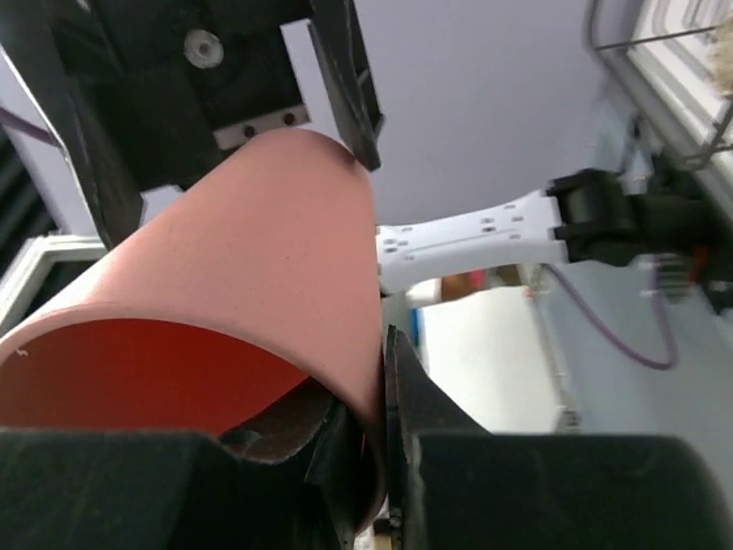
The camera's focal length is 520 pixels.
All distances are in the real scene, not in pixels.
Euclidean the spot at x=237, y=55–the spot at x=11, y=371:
17.7 centimetres
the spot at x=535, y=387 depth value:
111.8 centimetres
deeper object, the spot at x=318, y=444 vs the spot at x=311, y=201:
The spot at x=311, y=201
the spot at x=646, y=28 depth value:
59.8 centimetres
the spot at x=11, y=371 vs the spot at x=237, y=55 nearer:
The spot at x=11, y=371
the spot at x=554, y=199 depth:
49.3 centimetres
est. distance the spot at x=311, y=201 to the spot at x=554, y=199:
40.9 centimetres
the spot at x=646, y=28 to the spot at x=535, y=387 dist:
75.8 centimetres
